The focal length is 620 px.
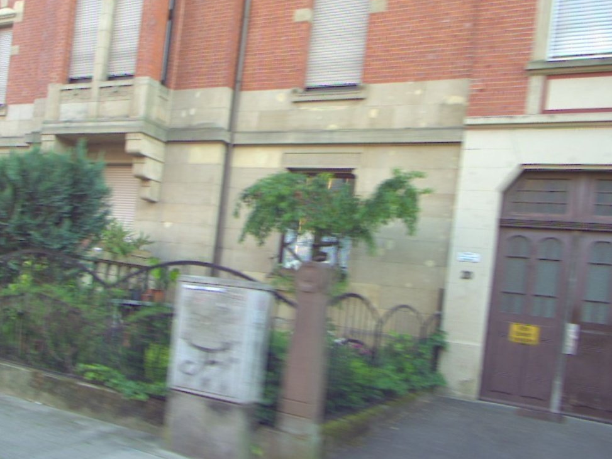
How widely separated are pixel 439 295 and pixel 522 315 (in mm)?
1315

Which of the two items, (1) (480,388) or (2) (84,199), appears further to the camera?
(1) (480,388)

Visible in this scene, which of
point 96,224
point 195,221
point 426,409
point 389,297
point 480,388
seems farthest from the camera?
point 195,221

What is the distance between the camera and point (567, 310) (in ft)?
33.4

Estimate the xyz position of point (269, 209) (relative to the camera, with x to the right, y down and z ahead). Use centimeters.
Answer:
(-54, -27, 898)

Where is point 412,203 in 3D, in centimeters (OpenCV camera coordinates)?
(138, -31, 858)

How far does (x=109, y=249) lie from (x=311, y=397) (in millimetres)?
7335

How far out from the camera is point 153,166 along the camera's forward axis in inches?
500

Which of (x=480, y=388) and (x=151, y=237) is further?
(x=151, y=237)

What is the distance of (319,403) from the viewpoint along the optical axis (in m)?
5.13

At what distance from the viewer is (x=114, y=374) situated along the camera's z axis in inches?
236

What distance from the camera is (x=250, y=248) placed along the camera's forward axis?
12371 mm

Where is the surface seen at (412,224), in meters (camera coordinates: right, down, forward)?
(1.54, -0.05, 9.58)

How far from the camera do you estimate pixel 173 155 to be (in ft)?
42.8

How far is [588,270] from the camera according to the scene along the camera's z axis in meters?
10.2

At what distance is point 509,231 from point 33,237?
750 centimetres

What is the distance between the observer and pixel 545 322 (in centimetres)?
1028

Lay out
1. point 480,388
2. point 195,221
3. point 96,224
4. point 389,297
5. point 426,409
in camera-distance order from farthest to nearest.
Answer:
point 195,221
point 389,297
point 480,388
point 426,409
point 96,224

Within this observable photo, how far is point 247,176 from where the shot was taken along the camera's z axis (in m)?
12.6

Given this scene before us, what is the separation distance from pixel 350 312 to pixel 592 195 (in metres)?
4.17

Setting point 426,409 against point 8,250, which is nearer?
point 8,250

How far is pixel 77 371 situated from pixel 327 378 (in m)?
2.85

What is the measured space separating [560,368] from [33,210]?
26.6ft
